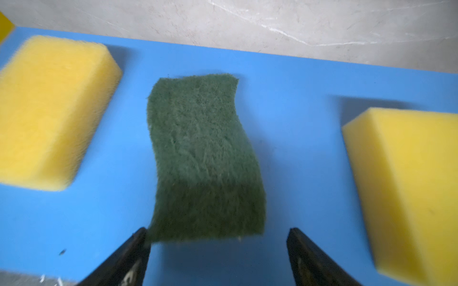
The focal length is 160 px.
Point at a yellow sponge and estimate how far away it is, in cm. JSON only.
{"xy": [61, 75], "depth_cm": 12.3}
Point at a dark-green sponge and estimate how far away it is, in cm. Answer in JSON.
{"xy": [210, 195], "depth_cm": 9.8}
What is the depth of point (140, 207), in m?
0.12
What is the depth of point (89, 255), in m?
0.10
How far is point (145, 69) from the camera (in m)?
0.16
